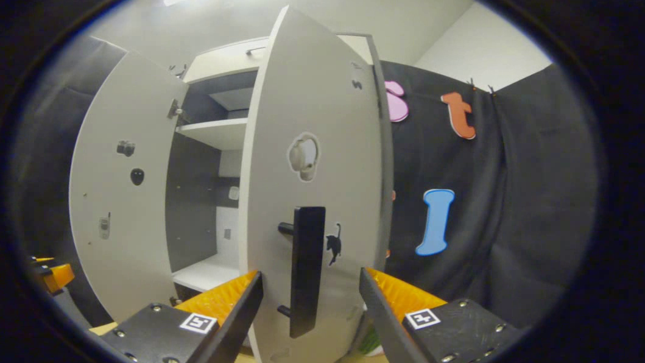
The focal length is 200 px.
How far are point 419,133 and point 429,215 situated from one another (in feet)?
1.255

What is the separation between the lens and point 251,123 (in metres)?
0.148

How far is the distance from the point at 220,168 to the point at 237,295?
0.607 metres

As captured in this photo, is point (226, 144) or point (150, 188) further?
point (226, 144)

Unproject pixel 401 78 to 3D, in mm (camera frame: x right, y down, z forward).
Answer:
(361, -524, 710)

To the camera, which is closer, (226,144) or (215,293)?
(215,293)

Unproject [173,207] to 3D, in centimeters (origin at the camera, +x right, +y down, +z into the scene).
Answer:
(-37.0, 6.9, 37.7)

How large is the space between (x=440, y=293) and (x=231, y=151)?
1200 millimetres

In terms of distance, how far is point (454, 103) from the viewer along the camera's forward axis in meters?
0.695

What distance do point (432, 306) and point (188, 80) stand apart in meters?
0.649

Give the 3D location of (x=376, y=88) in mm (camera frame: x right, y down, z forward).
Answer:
(120, -230, 369)

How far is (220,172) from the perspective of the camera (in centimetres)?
60.7

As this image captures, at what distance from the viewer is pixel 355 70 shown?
30.2 cm

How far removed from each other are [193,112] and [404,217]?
83.4 centimetres

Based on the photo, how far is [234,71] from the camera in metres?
0.369

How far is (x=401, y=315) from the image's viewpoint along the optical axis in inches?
2.93

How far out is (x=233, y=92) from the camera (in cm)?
47.3

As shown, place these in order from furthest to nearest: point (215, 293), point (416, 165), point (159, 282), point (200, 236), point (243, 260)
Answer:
point (416, 165), point (200, 236), point (159, 282), point (243, 260), point (215, 293)

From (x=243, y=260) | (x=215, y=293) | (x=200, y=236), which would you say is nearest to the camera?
(x=215, y=293)

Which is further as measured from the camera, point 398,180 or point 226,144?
point 398,180

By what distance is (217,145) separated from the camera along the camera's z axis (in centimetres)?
53.7

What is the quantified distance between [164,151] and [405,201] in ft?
2.645

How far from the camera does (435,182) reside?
70.6cm
